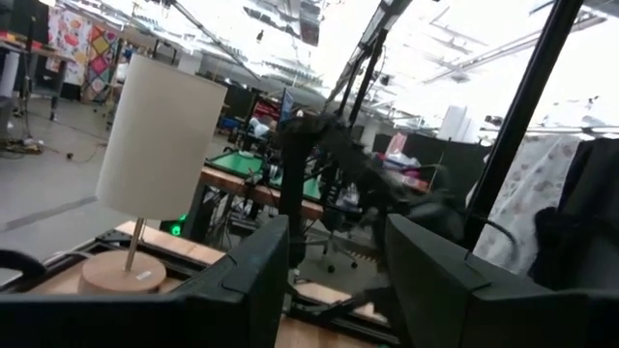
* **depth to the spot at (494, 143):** 622 millimeters
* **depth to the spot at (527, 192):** 2146 millimeters
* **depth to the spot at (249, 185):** 1703 millimeters
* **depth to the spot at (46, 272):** 527 millimeters
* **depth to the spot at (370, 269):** 3337 millimeters
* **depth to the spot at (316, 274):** 2797 millimeters
